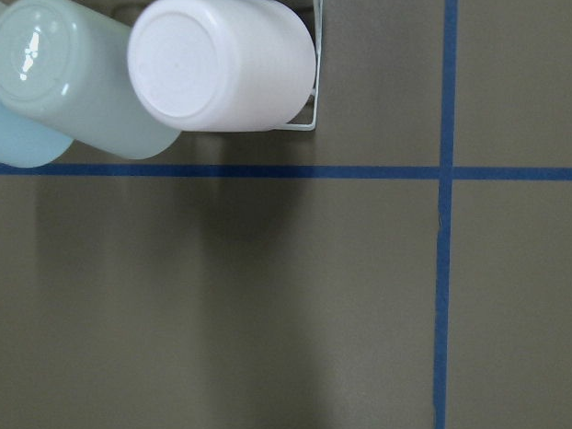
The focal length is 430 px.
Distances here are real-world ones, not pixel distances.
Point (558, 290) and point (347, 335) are 16.3 cm apart.
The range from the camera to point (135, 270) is 35.1 cm.
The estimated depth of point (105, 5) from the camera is 34.9 cm.
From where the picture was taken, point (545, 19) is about 31.9 cm away.
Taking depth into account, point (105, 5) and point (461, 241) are 34.4 cm apart.
